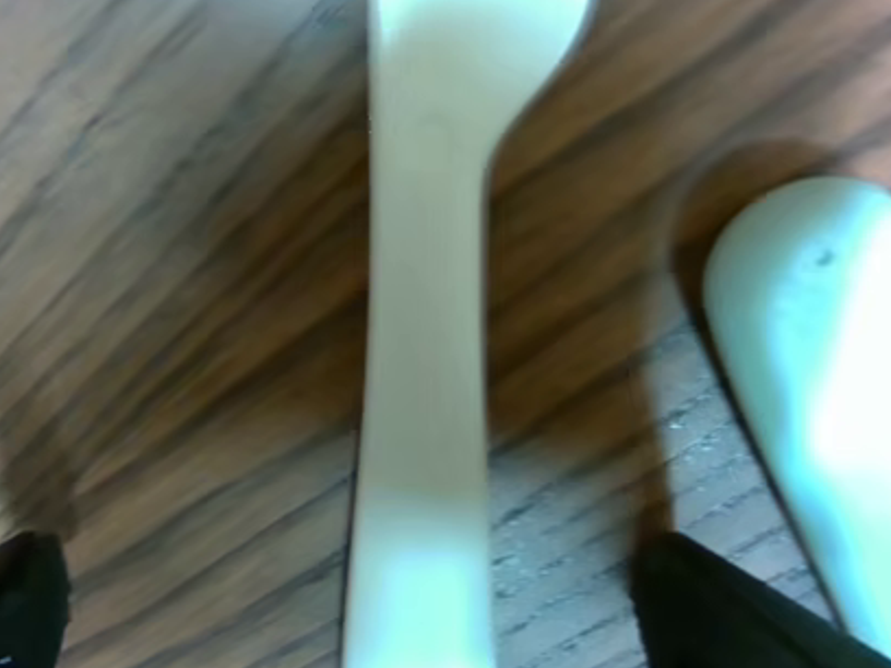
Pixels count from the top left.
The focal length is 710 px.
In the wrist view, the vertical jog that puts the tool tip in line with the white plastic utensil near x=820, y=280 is 4.3 centimetres up.
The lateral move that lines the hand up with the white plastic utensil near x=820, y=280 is 5.1 centimetres to the right.
